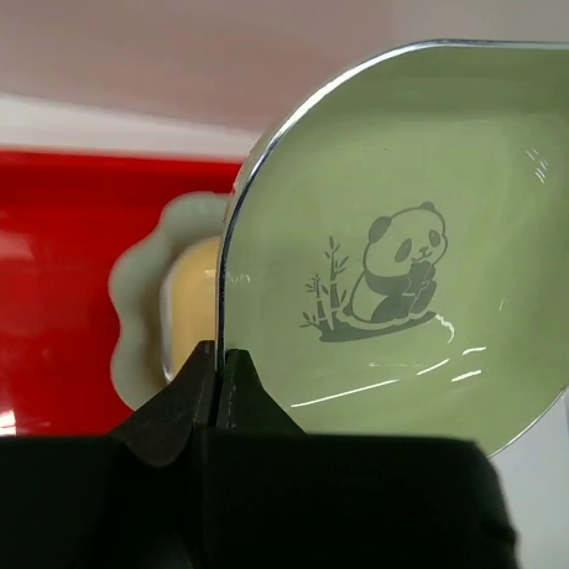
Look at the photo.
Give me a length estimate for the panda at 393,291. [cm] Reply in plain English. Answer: The span of the panda at 393,291 along its longest direction is 4.7 cm.
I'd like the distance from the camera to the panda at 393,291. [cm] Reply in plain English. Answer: Seen from the camera, the panda at 393,291 lies at a depth of 17.6 cm.
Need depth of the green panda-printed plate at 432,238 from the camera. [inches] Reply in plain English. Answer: The depth of the green panda-printed plate at 432,238 is 6.7 in.
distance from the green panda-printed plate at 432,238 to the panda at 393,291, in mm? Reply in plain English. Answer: The distance separating the green panda-printed plate at 432,238 and the panda at 393,291 is roughly 23 mm.
